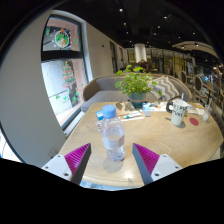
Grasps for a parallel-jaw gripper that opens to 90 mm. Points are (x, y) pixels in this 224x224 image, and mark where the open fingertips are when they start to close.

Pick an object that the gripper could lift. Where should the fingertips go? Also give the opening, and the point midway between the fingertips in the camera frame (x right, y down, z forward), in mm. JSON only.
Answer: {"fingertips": [[99, 122], [122, 119]], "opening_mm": 55, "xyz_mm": [-4, 23, 206]}

